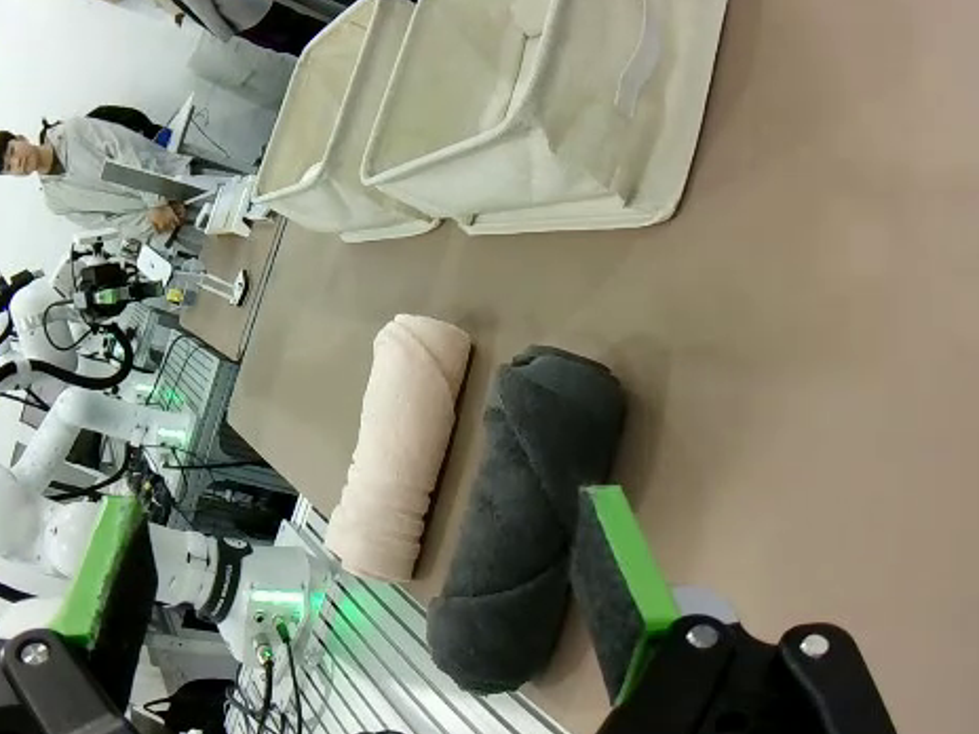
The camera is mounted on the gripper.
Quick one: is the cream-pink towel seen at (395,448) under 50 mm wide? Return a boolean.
false
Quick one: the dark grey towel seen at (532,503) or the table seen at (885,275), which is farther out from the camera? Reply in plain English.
The dark grey towel sits farther back.
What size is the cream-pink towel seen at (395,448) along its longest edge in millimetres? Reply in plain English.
I make the cream-pink towel seen at (395,448) about 213 mm.
